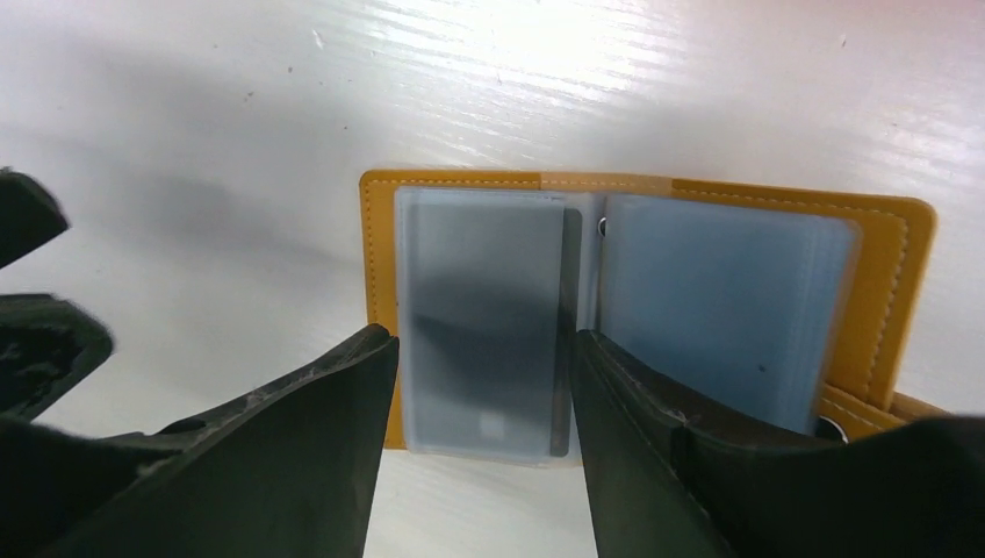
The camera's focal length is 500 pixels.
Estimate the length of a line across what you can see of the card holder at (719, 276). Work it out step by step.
Actual size ~ 12.4 cm
Edge pixels: (399, 319), (830, 343)
Apparent size = sqrt((830 - 399)**2 + (343 - 319)**2) = 432 px
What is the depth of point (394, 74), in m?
0.159
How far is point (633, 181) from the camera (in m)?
0.154
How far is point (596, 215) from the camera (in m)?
0.151
